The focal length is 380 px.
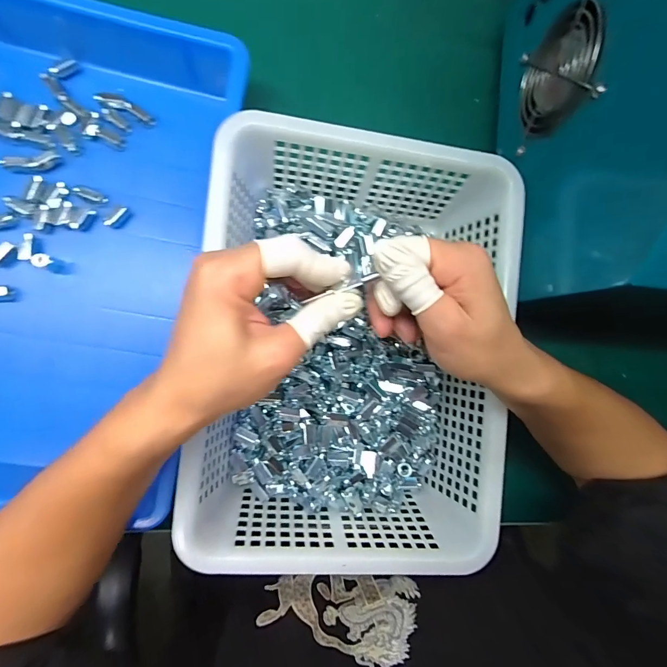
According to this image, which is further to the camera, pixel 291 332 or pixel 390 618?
pixel 390 618

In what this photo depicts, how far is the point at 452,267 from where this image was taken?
206 mm

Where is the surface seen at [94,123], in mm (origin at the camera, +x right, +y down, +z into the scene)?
(-200, -176, 320)

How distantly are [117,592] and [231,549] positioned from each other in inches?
12.13

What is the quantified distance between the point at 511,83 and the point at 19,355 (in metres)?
0.495

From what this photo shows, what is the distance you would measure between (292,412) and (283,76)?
16.24 inches

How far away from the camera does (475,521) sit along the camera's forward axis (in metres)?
0.296

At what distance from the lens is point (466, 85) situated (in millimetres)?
392

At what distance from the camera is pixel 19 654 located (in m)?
0.214

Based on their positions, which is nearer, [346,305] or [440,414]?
[346,305]

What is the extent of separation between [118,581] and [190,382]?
42.9 centimetres

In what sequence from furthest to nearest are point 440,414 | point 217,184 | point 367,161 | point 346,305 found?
point 440,414, point 367,161, point 217,184, point 346,305

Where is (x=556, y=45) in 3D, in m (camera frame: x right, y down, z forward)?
(0.169, -0.219, 0.290)

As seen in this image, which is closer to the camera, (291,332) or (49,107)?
(291,332)

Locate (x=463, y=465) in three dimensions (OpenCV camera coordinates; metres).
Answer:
(0.108, 0.109, 0.316)

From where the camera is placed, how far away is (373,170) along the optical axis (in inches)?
12.03

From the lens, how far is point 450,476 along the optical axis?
0.328 m

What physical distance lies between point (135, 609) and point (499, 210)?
0.580 meters

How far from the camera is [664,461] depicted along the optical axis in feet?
1.006

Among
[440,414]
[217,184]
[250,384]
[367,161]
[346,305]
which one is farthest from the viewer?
[440,414]

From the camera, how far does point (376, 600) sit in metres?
0.305

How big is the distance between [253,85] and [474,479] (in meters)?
0.513

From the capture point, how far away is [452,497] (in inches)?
12.72
